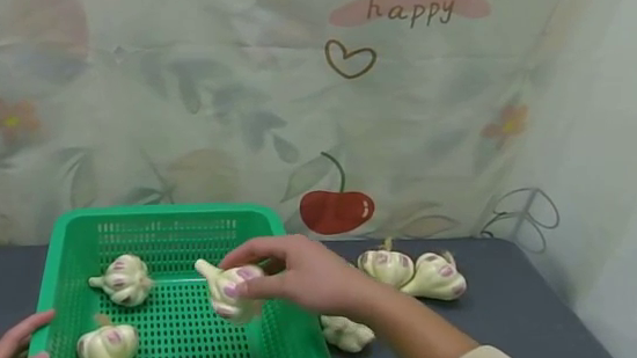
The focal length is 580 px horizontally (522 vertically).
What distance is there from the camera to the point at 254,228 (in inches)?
27.82

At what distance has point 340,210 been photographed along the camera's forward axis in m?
0.838

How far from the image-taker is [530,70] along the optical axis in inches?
29.60

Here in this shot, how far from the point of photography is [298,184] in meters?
0.795

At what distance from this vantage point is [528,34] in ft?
2.360

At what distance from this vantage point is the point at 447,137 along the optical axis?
2.539ft

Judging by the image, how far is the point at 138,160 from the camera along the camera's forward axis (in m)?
0.723

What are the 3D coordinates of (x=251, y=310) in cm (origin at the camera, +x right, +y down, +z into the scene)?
(-6.3, 13.4, 54.6)

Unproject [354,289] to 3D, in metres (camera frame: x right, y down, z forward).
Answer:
(0.024, 0.094, 0.479)

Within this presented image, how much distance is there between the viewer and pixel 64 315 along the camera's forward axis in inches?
22.47

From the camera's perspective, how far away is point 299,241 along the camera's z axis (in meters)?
0.522
